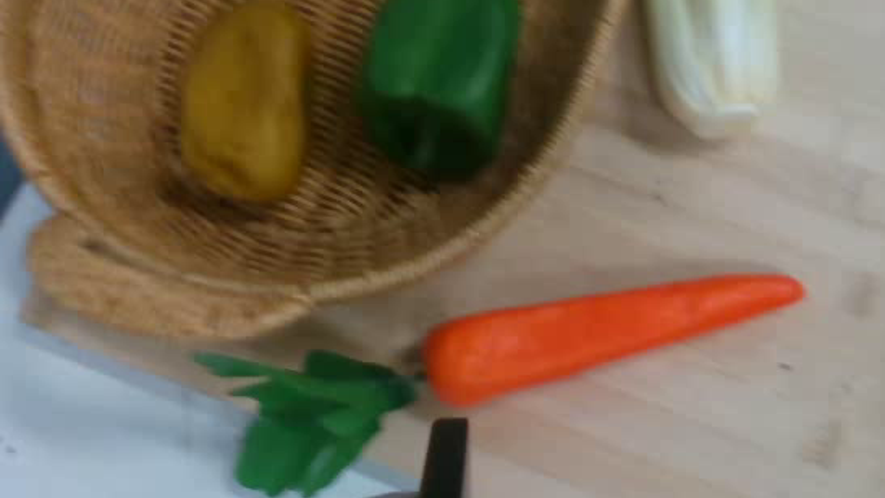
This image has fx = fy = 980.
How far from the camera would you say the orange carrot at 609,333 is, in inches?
16.8 in

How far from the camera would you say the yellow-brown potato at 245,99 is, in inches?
16.8 in

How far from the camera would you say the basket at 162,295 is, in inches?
13.9 in

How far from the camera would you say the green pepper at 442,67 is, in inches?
16.2 in

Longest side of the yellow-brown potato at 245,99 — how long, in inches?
3.5 in

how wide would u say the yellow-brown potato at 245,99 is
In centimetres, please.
5.3 cm

